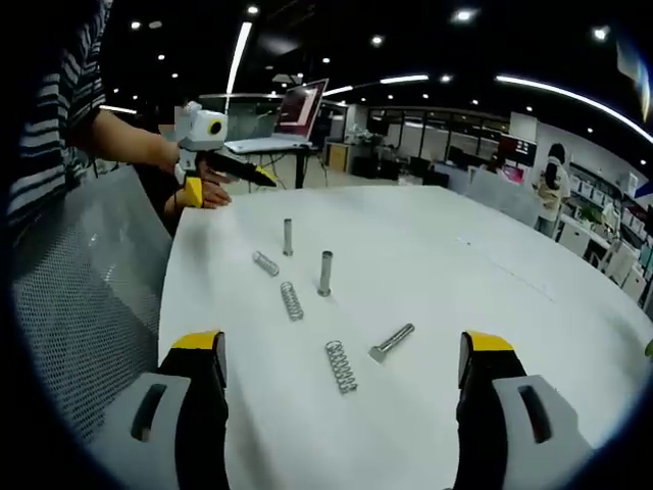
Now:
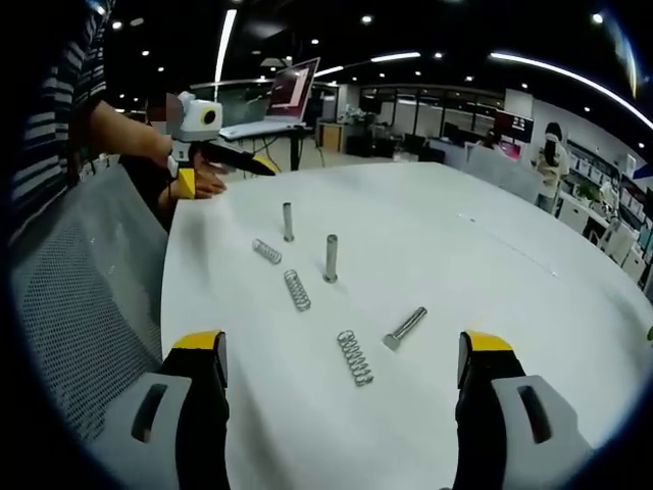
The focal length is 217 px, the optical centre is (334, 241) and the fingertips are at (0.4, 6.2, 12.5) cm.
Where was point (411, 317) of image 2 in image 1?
[399, 332]
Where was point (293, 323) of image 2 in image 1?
[286, 332]
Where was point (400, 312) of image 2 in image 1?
[389, 327]
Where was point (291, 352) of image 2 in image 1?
[282, 358]
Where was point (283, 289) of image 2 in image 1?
[278, 300]
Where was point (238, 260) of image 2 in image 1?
[238, 270]
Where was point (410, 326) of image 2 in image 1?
[397, 340]
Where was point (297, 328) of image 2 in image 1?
[290, 337]
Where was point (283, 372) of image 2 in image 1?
[273, 375]
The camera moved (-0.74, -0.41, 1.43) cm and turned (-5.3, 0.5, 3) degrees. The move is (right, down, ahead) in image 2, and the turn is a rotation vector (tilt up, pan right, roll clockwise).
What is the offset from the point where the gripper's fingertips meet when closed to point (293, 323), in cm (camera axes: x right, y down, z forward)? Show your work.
Same point in image 1: (286, 332)
Lens distortion: too large to triangulate
Estimated depth ≈ 19.7 cm
Right of the camera ≈ -4.0 cm
Down from the camera ≈ 8.0 cm
From the fingertips = (right, down, depth) - fingertips = (-4.0, 8.0, 19.7) - (0.4, 6.2, 12.5) = (-4.4, 1.8, 7.2) cm
Would the fingertips close on that exact spot? no
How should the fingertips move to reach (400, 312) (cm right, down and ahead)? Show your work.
Same point in image 1: (389, 327)
Lens distortion: small
Corrected for the turn = (389, 327) rotated by (5.3, -0.5, -3) degrees = (389, 302)
Parallax in x = 389 - 400 = -11 px
Pixels from centre = 389 - 334 = 55 px
Depth = (focal length * move right - pixels from centre * move ahead) / parallax = (217 * (-0.74) - 55 * 1.43) / (-11) = (-160.58 - 78.65) / (-11) = -239.23 / (-11) = 21.7 cm
Right of the camera ≈ 7.1 cm
Down from the camera ≈ 7.8 cm
From the fingertips = (right, down, depth) - fingertips = (7.1, 7.8, 21.7) - (0.4, 6.2, 12.5) = (6.7, 1.6, 9.2) cm
Would the fingertips close on that exact spot? no
